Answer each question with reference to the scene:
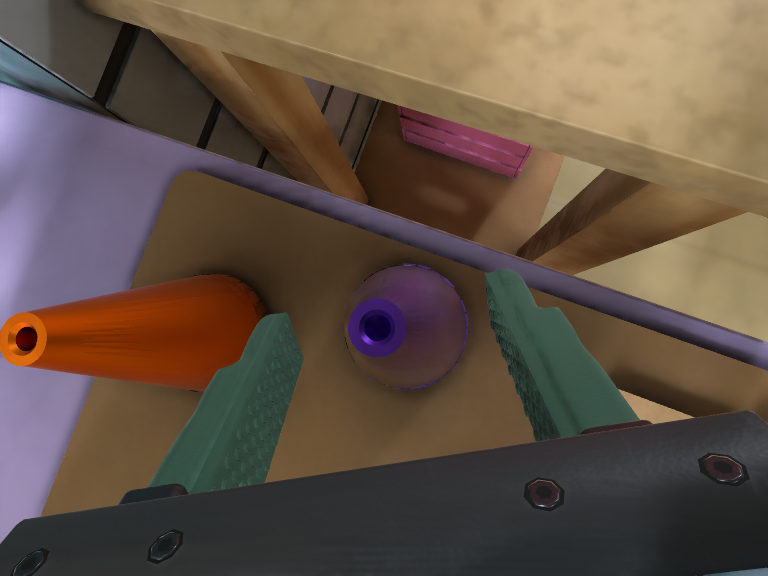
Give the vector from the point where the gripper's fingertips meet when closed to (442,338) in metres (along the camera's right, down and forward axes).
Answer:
(0.019, 0.008, 0.005)

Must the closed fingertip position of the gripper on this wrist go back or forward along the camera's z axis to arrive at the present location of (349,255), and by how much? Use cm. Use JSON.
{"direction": "forward", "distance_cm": 7.6}

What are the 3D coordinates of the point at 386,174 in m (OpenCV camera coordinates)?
(0.004, -0.193, 0.755)

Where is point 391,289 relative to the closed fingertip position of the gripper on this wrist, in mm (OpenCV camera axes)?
(0, -10, -21)

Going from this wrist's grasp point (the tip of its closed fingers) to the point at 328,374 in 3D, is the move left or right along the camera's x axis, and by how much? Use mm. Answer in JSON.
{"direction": "left", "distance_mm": 30}

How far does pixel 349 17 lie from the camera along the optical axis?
0.195 m

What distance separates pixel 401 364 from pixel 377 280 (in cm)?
4.1

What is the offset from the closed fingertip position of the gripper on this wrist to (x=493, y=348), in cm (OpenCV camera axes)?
(5.1, 1.9, 6.4)

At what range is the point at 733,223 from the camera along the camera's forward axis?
96.4 centimetres

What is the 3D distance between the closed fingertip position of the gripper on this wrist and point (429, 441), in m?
0.093

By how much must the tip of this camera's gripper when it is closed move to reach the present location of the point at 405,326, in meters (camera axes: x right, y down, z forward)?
(0.004, 0.000, -0.040)

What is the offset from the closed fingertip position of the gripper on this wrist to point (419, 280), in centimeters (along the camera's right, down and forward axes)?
(1.2, -1.3, 1.6)

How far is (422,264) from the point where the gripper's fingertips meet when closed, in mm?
77

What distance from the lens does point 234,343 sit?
20.1cm

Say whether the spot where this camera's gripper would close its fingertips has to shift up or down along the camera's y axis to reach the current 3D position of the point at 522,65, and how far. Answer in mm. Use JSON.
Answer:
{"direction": "up", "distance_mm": 103}

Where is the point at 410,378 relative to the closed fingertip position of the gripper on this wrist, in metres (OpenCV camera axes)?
(0.008, 0.024, 0.017)

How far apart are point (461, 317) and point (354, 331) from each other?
0.092m

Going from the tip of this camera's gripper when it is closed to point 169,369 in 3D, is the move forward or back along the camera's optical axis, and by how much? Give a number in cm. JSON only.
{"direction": "forward", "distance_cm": 2.0}

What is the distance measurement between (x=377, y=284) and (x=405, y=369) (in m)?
0.029

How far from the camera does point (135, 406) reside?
236 mm
